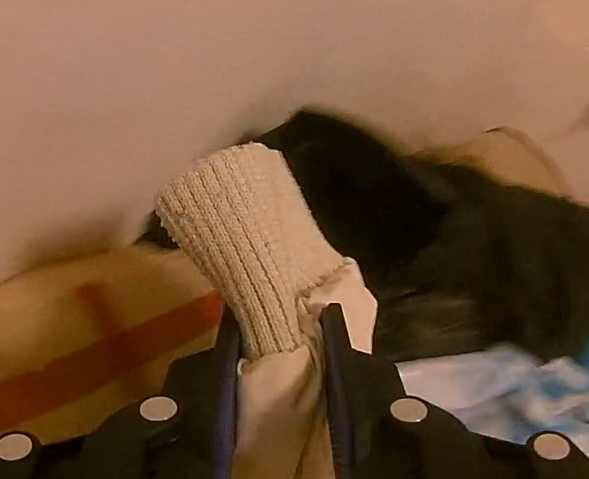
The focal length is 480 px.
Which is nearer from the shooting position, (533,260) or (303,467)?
(303,467)

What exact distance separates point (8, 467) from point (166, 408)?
0.031 metres

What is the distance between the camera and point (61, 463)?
0.069 m

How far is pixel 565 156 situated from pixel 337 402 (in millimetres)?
938

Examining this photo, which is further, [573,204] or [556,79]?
[556,79]

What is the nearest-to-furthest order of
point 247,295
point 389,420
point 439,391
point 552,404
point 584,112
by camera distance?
point 389,420
point 247,295
point 439,391
point 552,404
point 584,112

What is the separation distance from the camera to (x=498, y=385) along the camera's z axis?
0.999 feet

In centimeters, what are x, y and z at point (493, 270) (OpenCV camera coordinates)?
(15.8, 2.7, 35.7)

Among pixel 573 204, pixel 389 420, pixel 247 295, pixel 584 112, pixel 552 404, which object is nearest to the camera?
pixel 389 420

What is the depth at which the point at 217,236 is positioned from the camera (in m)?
0.110

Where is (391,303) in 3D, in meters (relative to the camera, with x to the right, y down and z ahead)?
(0.062, 0.041, 0.299)

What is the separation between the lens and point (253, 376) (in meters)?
0.103

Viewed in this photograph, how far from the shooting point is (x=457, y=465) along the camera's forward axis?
2.61 inches

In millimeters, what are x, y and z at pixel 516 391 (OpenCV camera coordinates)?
(166, 115, 318)

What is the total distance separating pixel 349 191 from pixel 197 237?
0.171 metres

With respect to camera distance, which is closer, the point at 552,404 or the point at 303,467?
the point at 303,467

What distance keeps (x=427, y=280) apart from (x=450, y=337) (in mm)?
42

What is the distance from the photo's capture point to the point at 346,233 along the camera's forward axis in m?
0.279

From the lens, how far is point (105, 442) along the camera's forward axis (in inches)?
2.79

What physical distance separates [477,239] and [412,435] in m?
0.312

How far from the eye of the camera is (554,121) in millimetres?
826

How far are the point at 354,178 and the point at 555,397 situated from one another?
0.862ft

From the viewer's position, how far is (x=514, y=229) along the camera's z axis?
383mm
